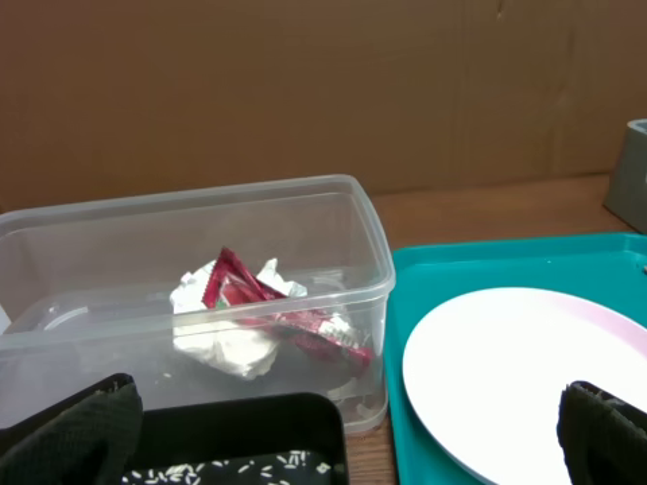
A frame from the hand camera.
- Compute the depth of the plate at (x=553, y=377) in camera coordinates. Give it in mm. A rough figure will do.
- about 294 mm
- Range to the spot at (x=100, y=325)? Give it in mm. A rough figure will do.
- about 243 mm
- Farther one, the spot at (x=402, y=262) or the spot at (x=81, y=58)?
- the spot at (x=81, y=58)
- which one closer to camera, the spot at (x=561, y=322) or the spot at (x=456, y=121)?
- the spot at (x=561, y=322)
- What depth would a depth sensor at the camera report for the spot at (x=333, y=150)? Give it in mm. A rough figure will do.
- about 593 mm
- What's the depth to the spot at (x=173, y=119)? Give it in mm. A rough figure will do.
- about 574 mm
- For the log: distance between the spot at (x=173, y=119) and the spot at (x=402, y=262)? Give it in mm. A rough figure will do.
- about 351 mm
